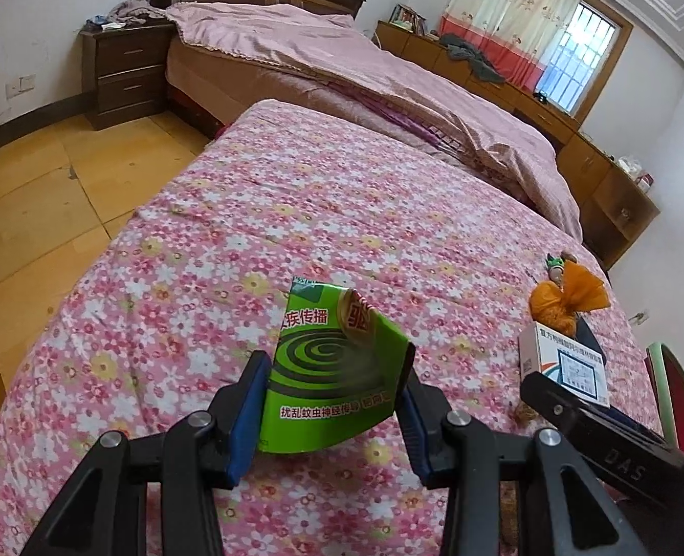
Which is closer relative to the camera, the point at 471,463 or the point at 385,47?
the point at 471,463

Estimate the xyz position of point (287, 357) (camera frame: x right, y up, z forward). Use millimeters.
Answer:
(-18, -27, 103)

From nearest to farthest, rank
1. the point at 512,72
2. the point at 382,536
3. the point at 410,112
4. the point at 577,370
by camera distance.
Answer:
1. the point at 382,536
2. the point at 577,370
3. the point at 410,112
4. the point at 512,72

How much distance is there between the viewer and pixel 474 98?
66.21 inches

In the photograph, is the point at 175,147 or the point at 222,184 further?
the point at 175,147

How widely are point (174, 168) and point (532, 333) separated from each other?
49.44 inches

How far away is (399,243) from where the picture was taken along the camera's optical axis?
0.22 metres

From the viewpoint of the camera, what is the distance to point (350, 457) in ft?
0.37

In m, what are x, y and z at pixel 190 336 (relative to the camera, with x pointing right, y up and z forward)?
(-0.066, -0.025, 0.124)

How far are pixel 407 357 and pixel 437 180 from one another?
0.27m

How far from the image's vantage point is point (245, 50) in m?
0.93

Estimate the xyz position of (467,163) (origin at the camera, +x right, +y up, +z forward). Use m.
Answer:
(0.333, 0.302, 0.749)

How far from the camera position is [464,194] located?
1.069ft

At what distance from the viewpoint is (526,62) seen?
2.19 meters

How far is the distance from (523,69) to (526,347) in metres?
3.43

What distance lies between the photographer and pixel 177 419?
3.92 inches

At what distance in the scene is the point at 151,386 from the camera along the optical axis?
0.338 feet

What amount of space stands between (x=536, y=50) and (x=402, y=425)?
360.3cm

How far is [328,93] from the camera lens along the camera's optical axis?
841 mm

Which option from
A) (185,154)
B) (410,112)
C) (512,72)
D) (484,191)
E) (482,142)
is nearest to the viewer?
(484,191)

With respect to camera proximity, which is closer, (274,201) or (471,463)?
(471,463)

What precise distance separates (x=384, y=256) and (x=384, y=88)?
0.84 m
